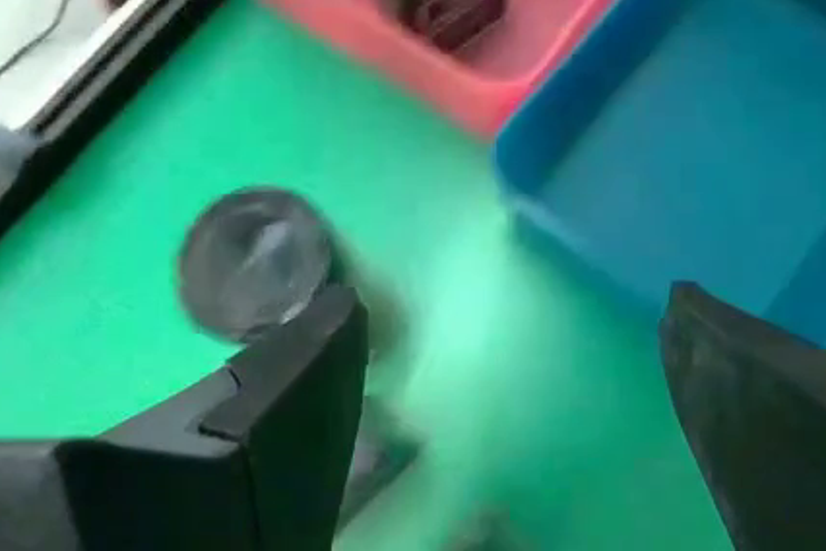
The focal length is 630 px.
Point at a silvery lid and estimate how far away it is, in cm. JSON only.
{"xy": [256, 259], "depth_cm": 17.5}
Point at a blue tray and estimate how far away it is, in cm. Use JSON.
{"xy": [759, 105], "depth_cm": 29.3}
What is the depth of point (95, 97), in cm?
31.3
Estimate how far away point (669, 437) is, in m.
0.254
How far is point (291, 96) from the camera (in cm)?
31.9
